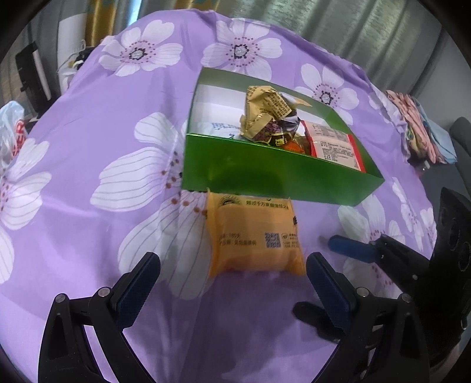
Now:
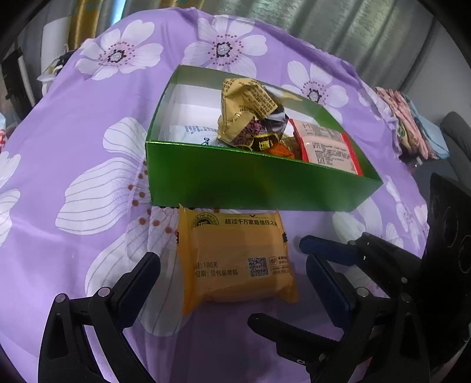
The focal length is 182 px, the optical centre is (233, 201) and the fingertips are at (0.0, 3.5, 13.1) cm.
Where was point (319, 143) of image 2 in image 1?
[326, 142]
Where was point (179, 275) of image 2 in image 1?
[206, 245]
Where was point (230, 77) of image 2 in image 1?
[253, 84]
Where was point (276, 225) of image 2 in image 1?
[288, 209]
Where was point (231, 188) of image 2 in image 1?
[251, 176]
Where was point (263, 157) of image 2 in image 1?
[279, 151]
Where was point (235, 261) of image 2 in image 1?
[254, 234]
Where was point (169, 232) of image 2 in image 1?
[197, 211]
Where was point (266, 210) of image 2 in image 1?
[280, 197]
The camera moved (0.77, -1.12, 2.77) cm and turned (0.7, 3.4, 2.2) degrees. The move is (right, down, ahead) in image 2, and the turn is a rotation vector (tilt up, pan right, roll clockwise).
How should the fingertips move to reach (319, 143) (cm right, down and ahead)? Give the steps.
Same point in image 1: (326, 142)
Lens distortion: too large to triangulate
Depth ≈ 15.7 cm
Right of the camera ≈ 8.3 cm
Down from the camera ≈ -5.6 cm
Offset = (right, down, depth) − fingertips = (8.3, -5.6, 15.7) − (0.0, 3.5, 13.1) = (8.3, -9.1, 2.6) cm
Between the fingers? no
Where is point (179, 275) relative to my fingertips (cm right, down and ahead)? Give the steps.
Same point in image 1: (206, 245)
Lens distortion: too large to triangulate
Depth ≈ 11.8 cm
Right of the camera ≈ -3.9 cm
Down from the camera ≈ 5.3 cm
Offset = (right, down, depth) − fingertips = (-3.9, 5.3, 11.8) − (0.0, 3.5, 13.1) = (-3.9, 1.8, -1.3) cm
Between the fingers? maybe
